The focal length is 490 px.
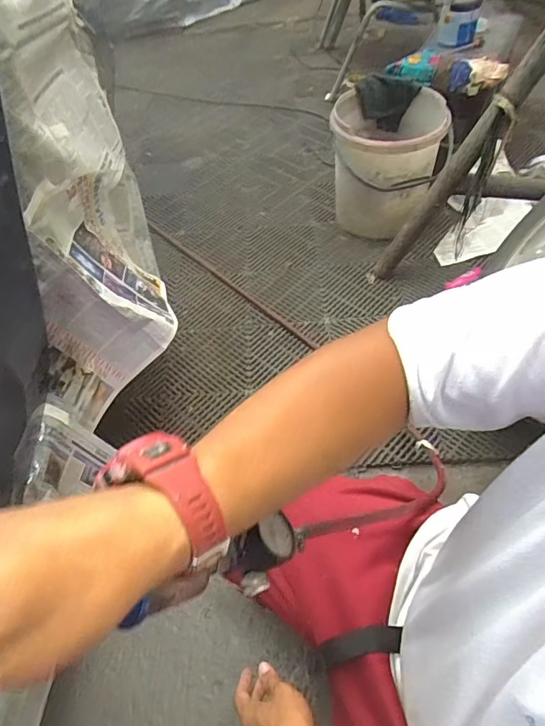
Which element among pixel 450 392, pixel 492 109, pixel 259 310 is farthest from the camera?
pixel 259 310

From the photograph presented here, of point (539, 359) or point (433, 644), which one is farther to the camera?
point (433, 644)

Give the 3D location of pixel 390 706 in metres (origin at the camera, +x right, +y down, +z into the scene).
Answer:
(0.120, 0.353, 0.497)

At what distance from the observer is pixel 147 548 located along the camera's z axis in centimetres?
21.6

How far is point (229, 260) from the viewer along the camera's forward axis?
1395mm

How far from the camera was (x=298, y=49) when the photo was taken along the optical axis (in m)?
2.196

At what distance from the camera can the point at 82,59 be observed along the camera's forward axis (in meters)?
0.935

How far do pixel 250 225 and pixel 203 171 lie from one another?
0.354 m

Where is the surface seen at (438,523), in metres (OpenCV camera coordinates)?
(0.204, 0.197, 0.594)

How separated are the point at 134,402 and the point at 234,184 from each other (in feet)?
2.862

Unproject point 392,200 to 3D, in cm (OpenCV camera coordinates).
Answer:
(31.6, -43.0, 128.0)

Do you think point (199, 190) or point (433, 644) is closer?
point (433, 644)

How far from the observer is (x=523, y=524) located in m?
0.327

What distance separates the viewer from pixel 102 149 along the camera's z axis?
0.941 m

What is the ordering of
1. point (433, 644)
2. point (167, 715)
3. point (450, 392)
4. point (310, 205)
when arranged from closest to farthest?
point (450, 392)
point (433, 644)
point (167, 715)
point (310, 205)

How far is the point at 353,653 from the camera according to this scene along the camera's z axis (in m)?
0.509

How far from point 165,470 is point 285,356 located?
2.984 feet

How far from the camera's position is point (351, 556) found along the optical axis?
575 mm

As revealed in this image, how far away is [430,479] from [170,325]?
59.6cm

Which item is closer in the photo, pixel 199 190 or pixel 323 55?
pixel 199 190

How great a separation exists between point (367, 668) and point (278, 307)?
881 mm

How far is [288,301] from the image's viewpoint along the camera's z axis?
1.275 m

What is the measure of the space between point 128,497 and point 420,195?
1.220 metres
